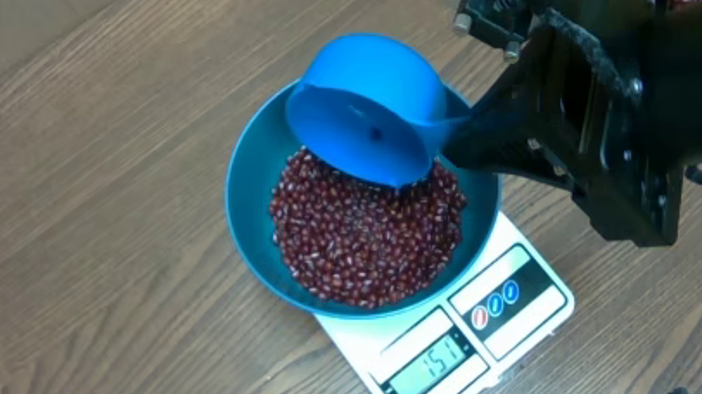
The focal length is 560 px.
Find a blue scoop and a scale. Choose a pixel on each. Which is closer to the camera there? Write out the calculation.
Blue scoop: at (370, 118), depth ≈ 29.4 cm
Scale: at (431, 353), depth ≈ 38.8 cm
Depths: 29.4 < 38.8
Answer: blue scoop
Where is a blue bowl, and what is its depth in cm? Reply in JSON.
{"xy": [267, 144], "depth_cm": 37.4}
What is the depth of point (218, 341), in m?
0.419
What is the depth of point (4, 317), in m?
0.436
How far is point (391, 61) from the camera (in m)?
0.286
